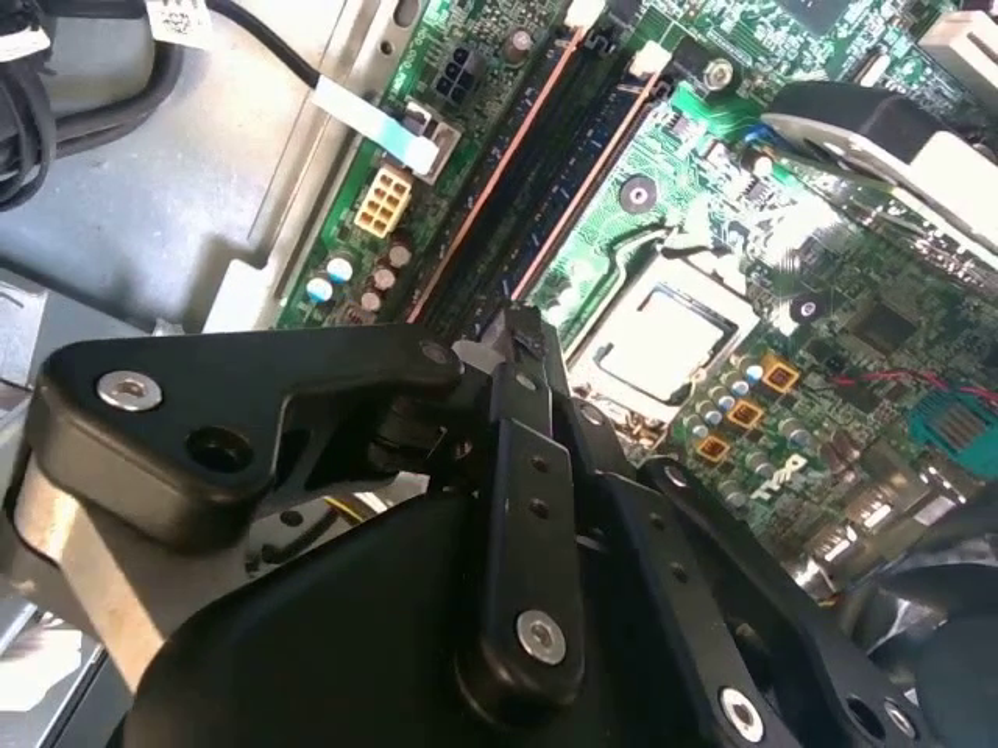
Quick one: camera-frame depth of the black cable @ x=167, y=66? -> Approximately 18 cm.
